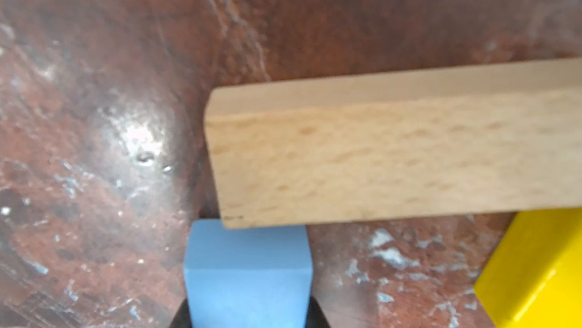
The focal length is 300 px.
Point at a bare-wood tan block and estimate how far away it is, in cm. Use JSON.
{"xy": [518, 135], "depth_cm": 5.2}
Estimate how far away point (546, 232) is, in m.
0.069
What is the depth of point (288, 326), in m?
0.077
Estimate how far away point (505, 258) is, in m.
0.081
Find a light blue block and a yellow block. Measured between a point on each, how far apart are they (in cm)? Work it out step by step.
Light blue block: pixel (247, 270), depth ≈ 6.7 cm
Yellow block: pixel (578, 266), depth ≈ 6.8 cm
Difference in the image plane ≈ 7.5 cm
Depth difference = 6.8 - 6.7 = 0.1 cm
Straight-line distance = √(difference in the image plane² + depth difference²) = √(7.5² + 0.1²) = 7.5 cm
